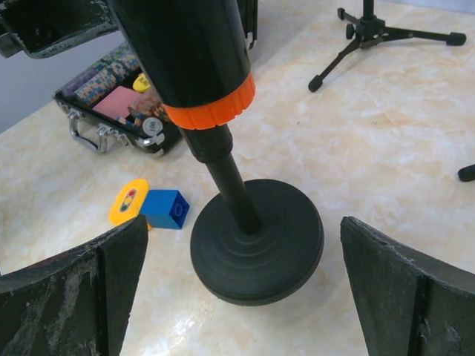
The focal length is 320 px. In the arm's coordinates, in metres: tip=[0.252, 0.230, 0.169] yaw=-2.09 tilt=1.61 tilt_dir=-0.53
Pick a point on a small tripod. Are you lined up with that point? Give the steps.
Small tripod: at (369, 33)
Where the gripper would land if lowered straight down: (244, 224)
Offset right in the image ≈ 0.151 m
Offset up in the image ≈ 0.369 m
Image right, in the arm's axes = (cos(yaw), sin(yaw)) = (cos(-2.09), sin(-2.09)) = (-0.496, -0.868)
Image up, in the arm's axes = (-sin(yaw), cos(yaw)) = (0.868, -0.496)
Move = offset right * image right + offset up * image up = 0.151 * (-0.496, -0.868) + 0.369 * (0.868, -0.496) = (0.245, -0.314) m
Goal = tip + move = (0.252, 0.230) + (0.245, -0.314) = (0.497, -0.084) m
Distance to move = sqrt(0.245^2 + (-0.314)^2) = 0.398 m
Lined up (within 0.02 m)? 0.398 >= 0.02, so no
